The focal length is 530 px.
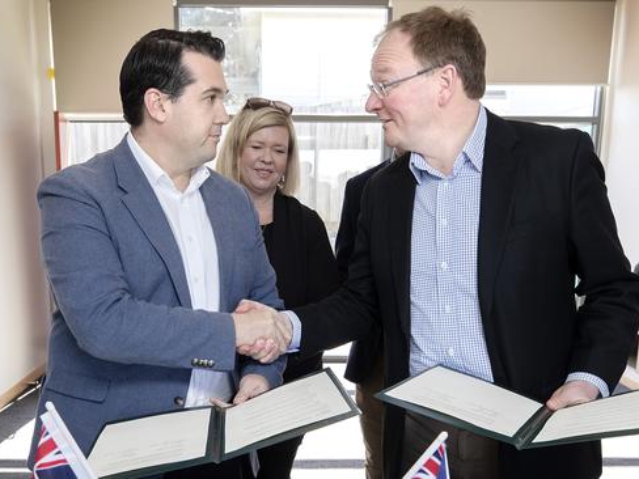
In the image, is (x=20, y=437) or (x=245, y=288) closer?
(x=245, y=288)

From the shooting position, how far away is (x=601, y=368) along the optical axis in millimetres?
1212

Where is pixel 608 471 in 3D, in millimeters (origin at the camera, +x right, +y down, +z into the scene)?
(1653, 1331, 2969)

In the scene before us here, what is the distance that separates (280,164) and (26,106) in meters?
3.22

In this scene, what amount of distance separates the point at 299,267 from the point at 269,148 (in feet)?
1.63

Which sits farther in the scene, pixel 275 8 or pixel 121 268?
pixel 275 8

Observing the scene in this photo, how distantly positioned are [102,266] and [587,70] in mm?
4780

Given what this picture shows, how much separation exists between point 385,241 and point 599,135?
4448mm

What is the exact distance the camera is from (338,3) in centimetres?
463

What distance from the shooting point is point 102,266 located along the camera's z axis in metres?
1.13

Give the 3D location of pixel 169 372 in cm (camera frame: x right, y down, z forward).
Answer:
(-36, 32, 128)

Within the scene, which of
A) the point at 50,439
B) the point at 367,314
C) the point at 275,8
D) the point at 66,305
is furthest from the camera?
the point at 275,8

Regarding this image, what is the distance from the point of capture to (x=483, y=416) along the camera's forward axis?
105 centimetres

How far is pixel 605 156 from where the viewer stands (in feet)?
16.3

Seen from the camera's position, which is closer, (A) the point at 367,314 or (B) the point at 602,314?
(B) the point at 602,314

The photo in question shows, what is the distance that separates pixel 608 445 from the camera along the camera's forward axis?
328 centimetres

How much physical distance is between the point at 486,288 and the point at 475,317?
3.5 inches

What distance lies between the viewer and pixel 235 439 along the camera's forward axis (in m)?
0.99

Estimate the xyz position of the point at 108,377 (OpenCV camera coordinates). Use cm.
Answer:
(-49, 32, 122)

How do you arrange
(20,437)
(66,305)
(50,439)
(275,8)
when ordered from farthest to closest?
(275,8) > (20,437) > (66,305) > (50,439)

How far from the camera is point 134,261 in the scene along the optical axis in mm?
1198

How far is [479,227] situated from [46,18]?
459 centimetres

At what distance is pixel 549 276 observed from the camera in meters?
1.27
